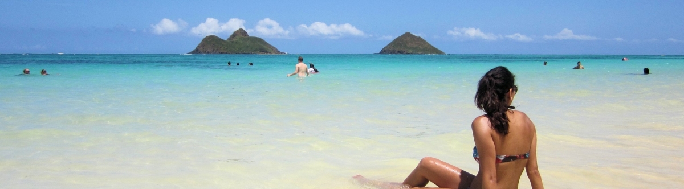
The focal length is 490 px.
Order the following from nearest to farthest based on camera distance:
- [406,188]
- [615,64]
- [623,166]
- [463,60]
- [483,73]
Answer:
[406,188] < [623,166] < [483,73] < [615,64] < [463,60]

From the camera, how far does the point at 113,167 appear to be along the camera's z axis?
15.2 ft

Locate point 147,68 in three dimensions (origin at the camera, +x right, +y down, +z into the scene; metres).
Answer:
(-11.55, -1.54, 29.03)

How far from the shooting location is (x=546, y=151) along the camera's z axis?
17.6 feet

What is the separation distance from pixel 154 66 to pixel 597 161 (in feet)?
103

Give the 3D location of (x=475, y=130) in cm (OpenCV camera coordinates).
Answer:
(76, 20, 276)

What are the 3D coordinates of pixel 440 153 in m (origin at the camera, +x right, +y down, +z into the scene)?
(1.08, 0.65, 5.30)

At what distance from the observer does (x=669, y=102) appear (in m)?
9.45

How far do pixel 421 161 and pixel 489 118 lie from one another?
3.15ft

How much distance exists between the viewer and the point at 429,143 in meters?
5.80

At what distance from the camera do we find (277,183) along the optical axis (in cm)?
418

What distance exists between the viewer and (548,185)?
4090 millimetres

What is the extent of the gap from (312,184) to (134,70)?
2497 centimetres

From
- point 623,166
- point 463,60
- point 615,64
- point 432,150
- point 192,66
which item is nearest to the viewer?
point 623,166

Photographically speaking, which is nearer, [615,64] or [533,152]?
[533,152]

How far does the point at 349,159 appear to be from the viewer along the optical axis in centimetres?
508

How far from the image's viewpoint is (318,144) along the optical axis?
5.69m

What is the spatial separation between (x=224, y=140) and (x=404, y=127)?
2.53 meters

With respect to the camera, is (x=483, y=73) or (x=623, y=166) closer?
(x=623, y=166)

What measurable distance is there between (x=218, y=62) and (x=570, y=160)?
42425mm

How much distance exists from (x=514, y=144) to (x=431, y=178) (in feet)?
2.80

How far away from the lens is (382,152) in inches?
211
